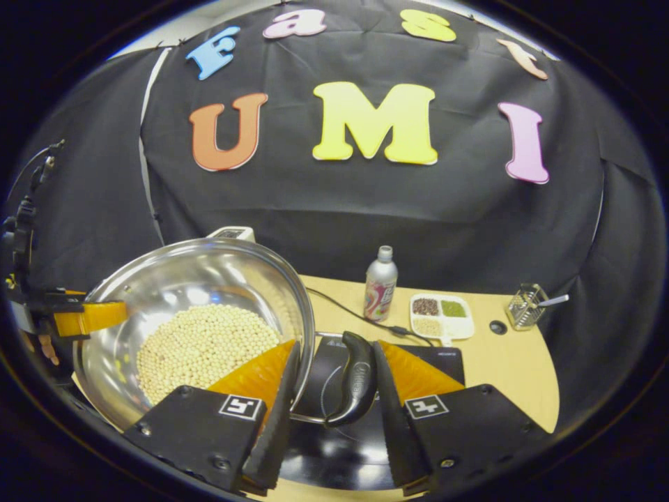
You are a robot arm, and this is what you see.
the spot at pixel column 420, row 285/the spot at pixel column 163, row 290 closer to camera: The spot at pixel column 163, row 290.
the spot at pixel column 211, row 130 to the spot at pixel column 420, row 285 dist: 98.4 cm.
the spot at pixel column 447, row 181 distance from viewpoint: 57.3 cm.
